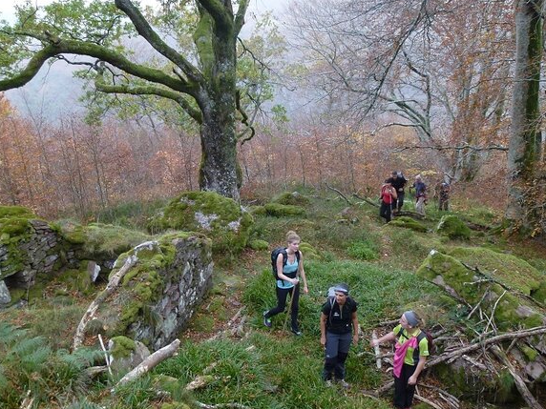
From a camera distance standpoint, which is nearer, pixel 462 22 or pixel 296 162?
pixel 462 22

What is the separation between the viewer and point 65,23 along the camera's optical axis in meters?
9.53

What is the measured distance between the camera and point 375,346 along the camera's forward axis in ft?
17.4

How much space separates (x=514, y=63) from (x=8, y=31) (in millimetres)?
13667

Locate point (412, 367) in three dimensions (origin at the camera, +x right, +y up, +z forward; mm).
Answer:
(1637, -1921, 4534)

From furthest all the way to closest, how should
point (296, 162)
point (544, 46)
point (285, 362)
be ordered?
1. point (296, 162)
2. point (544, 46)
3. point (285, 362)

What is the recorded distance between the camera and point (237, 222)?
9693 millimetres

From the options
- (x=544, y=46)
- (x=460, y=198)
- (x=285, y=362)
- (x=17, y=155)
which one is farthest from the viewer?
(x=460, y=198)

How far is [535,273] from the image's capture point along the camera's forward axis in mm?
8086

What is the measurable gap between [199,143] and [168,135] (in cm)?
419

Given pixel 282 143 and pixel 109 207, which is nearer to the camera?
pixel 109 207

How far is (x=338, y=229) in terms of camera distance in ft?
38.6

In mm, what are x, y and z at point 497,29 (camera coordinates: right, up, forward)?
(8294, 6526, 14039)

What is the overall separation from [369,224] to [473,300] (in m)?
7.25

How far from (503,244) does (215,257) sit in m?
8.03

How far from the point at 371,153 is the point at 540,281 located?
11686 millimetres

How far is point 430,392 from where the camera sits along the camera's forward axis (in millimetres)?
5131

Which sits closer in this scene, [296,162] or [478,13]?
[478,13]

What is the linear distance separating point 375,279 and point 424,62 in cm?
961

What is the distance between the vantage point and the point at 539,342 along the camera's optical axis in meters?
5.28

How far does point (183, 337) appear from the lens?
5792 mm

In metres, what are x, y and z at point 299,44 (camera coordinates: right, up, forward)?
(1.43, 9.05, 20.82)

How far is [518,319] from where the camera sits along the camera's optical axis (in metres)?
5.56
